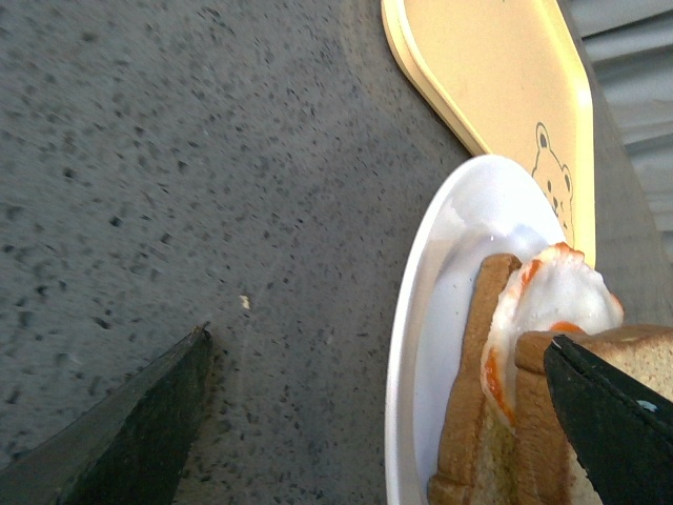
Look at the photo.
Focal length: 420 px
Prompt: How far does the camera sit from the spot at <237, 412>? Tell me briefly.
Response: Maybe 10.8 centimeters.

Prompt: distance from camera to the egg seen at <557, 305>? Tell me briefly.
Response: Roughly 18.7 centimeters.

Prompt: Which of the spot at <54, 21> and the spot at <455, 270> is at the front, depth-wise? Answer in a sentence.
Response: The spot at <54, 21> is nearer.

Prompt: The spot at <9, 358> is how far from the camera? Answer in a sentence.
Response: I'd say 7.5 centimeters.

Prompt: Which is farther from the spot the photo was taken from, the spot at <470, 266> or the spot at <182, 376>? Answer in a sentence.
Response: The spot at <470, 266> sits farther back.

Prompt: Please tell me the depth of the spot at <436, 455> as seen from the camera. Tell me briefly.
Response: Maybe 16.8 centimeters.

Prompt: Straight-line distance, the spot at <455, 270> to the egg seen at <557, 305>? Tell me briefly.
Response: Around 5.0 centimeters, point to point.

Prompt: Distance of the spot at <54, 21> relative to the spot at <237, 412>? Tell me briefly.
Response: roughly 9.7 centimeters

